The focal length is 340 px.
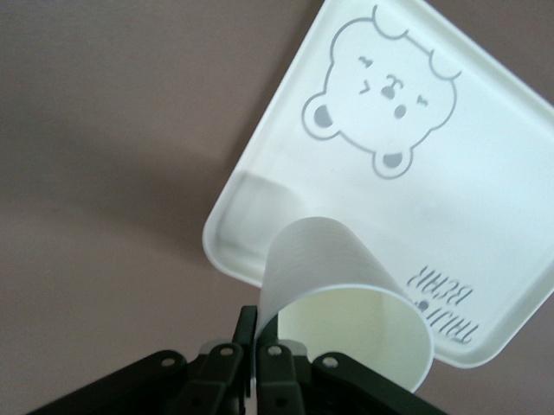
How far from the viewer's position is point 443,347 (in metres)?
0.32

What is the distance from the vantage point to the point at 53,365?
268 mm

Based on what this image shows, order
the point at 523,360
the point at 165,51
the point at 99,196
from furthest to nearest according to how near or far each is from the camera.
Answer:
the point at 523,360 → the point at 99,196 → the point at 165,51

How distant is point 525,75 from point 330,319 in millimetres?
225

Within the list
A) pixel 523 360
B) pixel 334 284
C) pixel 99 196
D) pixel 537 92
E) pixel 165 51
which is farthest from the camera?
pixel 523 360

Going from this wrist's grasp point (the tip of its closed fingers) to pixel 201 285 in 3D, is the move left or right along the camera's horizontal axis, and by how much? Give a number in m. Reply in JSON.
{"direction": "left", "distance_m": 0.051}

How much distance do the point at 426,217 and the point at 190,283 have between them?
19.4 centimetres

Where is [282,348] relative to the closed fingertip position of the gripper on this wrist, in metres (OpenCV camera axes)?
(0.011, -0.013, -0.045)

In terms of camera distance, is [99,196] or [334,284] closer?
[334,284]

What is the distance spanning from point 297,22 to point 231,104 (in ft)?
0.21

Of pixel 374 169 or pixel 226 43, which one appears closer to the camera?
pixel 226 43

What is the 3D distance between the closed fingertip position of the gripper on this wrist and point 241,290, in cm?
10.7

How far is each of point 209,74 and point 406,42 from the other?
131 millimetres

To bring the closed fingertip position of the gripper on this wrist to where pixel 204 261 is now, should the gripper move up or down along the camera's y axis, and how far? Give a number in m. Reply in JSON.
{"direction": "up", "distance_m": 0.024}

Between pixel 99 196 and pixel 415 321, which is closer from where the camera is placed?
pixel 415 321

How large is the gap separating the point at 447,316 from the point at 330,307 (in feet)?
0.57

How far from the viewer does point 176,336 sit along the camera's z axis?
0.28 meters

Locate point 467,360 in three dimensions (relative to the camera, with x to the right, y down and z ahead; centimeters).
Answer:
(18.4, 14.7, 32.7)

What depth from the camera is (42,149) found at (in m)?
0.21

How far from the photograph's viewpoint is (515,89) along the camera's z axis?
0.788ft

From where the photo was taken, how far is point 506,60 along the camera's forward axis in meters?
0.24

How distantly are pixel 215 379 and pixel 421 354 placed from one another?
0.09 metres

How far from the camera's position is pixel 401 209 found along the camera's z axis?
0.860 feet

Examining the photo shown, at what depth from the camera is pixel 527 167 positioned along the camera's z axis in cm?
26.6

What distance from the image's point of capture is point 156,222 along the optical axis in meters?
0.24

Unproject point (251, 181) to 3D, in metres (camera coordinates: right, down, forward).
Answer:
(-0.020, -0.020, 0.234)

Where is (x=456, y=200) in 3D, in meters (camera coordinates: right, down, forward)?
(0.141, -0.009, 0.267)
